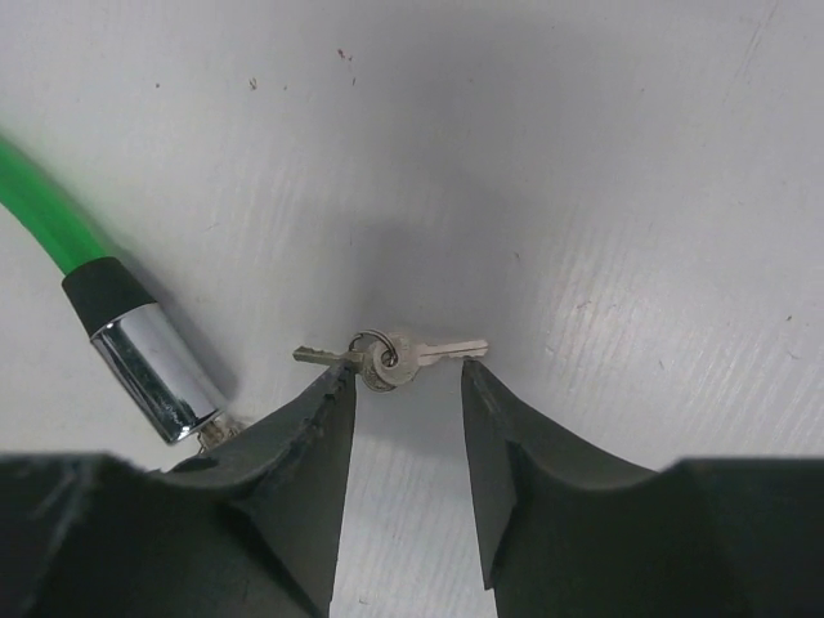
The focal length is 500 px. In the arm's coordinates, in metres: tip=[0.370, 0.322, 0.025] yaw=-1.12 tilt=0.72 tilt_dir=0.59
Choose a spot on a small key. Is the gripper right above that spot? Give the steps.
Small key: pixel (416, 354)
Going straight down, the gripper lands at: (409, 370)
Error right in the picture ≈ 0.002 m
Error up in the picture ≈ 0.005 m
Picture right, in the arm's axes = (cos(yaw), sin(yaw)) = (cos(-1.12), sin(-1.12)) = (0.436, -0.900)
Picture up, in the arm's axes = (-sin(yaw), cos(yaw)) = (0.900, 0.436)
Move = error right × picture right + error up × picture up = 0.002 × (0.436, -0.900) + 0.005 × (0.900, 0.436) = (0.005, 0.000) m
New position = tip + move = (0.370, 0.322) + (0.005, 0.000) = (0.375, 0.322) m
Distance to move = √(0.005² + 0.000²) = 0.005 m
Lined up (within 0.02 m)? 0.005 < 0.02, so yes
